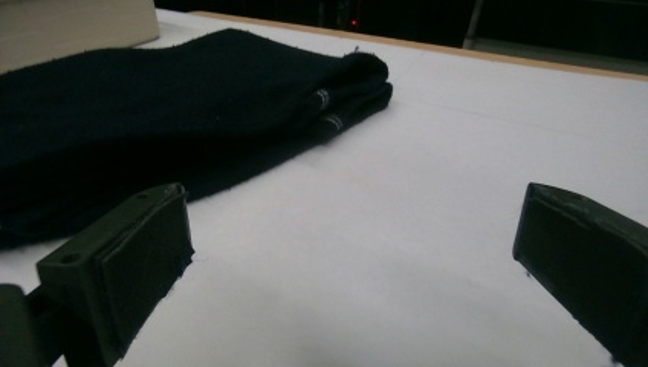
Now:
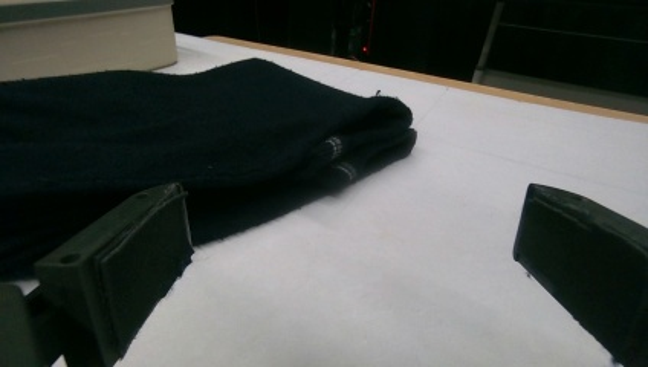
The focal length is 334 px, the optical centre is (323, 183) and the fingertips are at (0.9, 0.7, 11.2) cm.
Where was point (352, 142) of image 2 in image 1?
[338, 95]
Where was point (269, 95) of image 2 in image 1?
[249, 62]
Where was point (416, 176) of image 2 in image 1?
[396, 126]
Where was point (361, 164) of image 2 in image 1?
[346, 115]
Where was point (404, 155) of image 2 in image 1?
[382, 107]
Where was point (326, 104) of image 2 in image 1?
[307, 65]
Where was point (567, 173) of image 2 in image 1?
[542, 126]
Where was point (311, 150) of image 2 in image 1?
[302, 101]
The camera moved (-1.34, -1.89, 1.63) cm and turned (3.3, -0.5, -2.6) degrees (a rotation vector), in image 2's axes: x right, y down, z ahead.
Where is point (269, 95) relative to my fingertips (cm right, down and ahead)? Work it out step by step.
In image 1: (249, 62)
Lens distortion: small
Corrected for the turn = (249, 62) rotated by (-3.3, 0.5, 2.6) degrees = (258, 80)
Disparity in y = 80 − 95 = -15 px
Pixels from centre = 80 − 183 = -103 px
Depth = (focal length × move down − pixels from centre × move ahead) ÷ disparity = (334 × (-1.89) − (-103) × 1.63) ÷ (-15) = (-631.26 − (-167.89)) ÷ (-15) = -463.37 ÷ (-15) = 30.9 cm
Right of the camera = (x − centre x) × depth ÷ focal length = (269 − 323) × 30.9 ÷ 334 = -5.0 cm
Down from the camera = (y − centre y) × depth ÷ focal length = (95 − 183) × 30.9 ÷ 334 = -8.1 cm
Offset = (right, down, depth) − fingertips = (-5.0, -8.1, 30.9) − (0.9, 0.7, 11.2) = (-5.9, -8.8, 19.7) cm
Would the fingertips close on that exact spot? no
